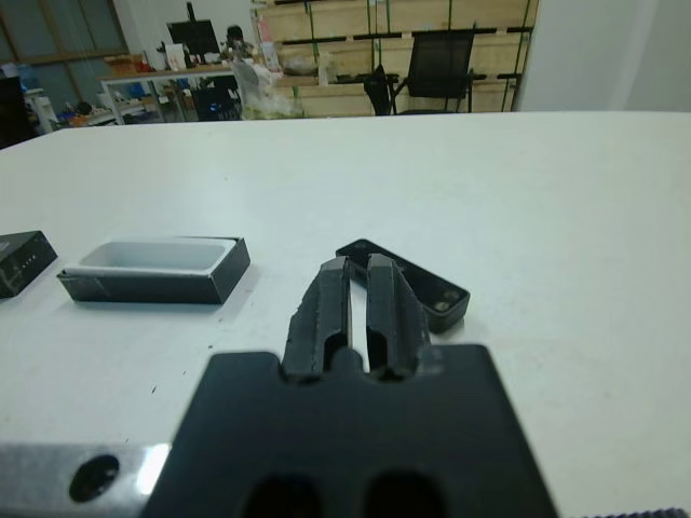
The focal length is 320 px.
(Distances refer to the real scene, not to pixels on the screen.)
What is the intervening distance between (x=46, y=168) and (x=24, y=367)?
19.20 inches

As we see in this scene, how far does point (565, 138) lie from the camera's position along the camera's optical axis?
463mm

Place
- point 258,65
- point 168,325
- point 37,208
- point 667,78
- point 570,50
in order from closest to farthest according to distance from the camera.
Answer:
point 168,325 → point 37,208 → point 667,78 → point 570,50 → point 258,65

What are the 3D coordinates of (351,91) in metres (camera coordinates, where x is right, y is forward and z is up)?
(-0.041, 2.467, 1.431)

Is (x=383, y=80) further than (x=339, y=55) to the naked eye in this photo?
No

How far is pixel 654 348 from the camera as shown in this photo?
156 mm

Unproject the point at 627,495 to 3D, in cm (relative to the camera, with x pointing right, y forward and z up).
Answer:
(9.3, 10.6, -7.5)

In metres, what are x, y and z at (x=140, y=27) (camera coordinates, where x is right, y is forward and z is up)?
(-2.700, 3.900, 3.120)

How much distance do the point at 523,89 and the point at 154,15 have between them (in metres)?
4.36

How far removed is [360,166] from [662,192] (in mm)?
314

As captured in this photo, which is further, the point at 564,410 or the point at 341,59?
the point at 341,59

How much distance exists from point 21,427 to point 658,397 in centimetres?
28.0

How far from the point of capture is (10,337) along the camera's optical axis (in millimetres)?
184

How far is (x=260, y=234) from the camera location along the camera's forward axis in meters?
0.27

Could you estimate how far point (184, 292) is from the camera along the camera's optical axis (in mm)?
195

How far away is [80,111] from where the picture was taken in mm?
3487

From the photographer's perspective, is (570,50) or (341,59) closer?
(570,50)

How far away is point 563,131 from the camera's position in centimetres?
49.3

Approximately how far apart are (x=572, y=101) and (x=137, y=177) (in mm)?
2257

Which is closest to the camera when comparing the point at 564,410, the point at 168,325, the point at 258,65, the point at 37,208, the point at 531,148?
the point at 564,410

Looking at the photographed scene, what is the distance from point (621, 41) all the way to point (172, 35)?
4.06 meters

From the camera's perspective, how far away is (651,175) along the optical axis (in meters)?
0.34

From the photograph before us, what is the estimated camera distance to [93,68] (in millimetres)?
3867
